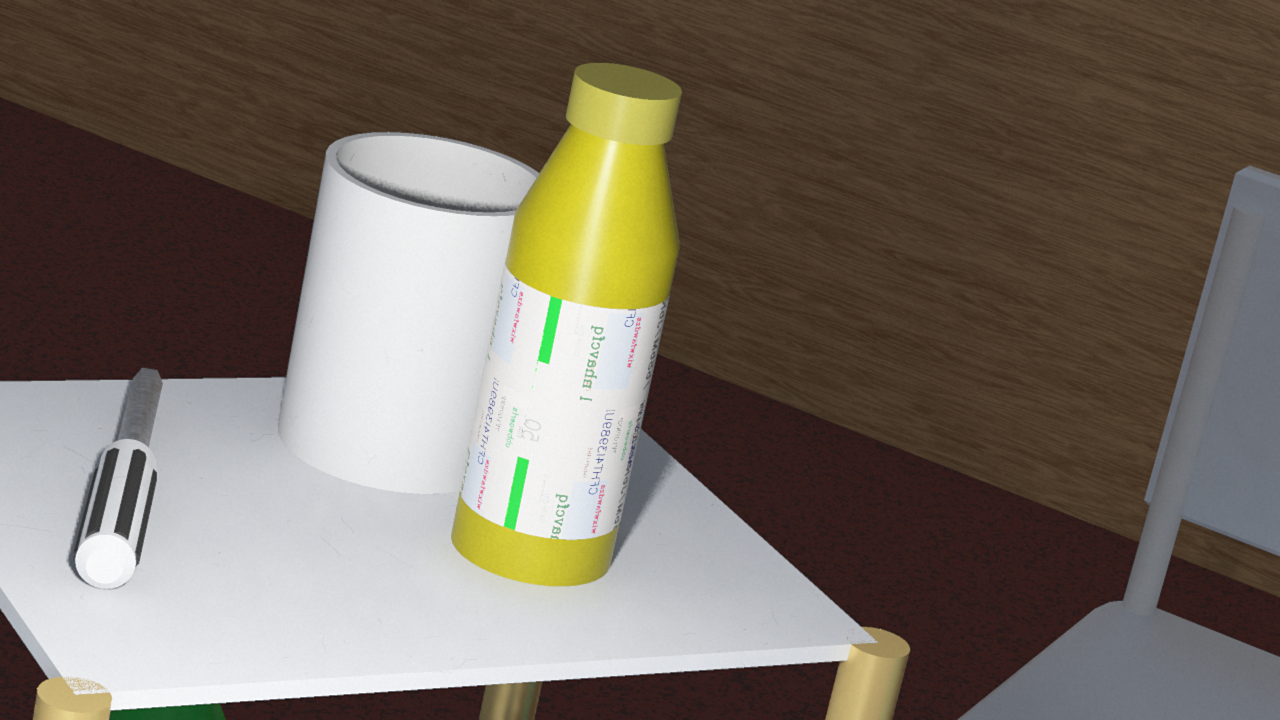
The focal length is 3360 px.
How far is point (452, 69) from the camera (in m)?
4.513
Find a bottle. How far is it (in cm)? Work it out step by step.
Position in the image: (574, 338)
Opposite edges: (525, 582), (630, 66)
Size in the image = √((630 − 525)² + (582 − 66)²) = 527 px
Real size ≈ 14.9 cm
Depth = focal length × real size ÷ size in the image = 3360 × 14.9 ÷ 527 = 95.0 cm
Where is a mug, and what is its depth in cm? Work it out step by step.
Position in the image: (398, 308)
Opposite edges: (352, 481), (438, 137)
Size in the image = √((438 − 352)² + (481 − 137)²) = 355 px
Real size ≈ 11.0 cm
Depth = focal length × real size ÷ size in the image = 3360 × 11.0 ÷ 355 = 104.1 cm
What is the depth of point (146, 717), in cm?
139.9
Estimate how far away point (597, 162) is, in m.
0.917
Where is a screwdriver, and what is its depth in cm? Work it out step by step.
Position in the image: (121, 493)
Opposite edges: (95, 470), (155, 485)
Size in the image = √((155 − 95)² + (485 − 470)²) = 62 px
Real size ≈ 1.7 cm
Depth = focal length × real size ÷ size in the image = 3360 × 1.7 ÷ 62 = 92.1 cm
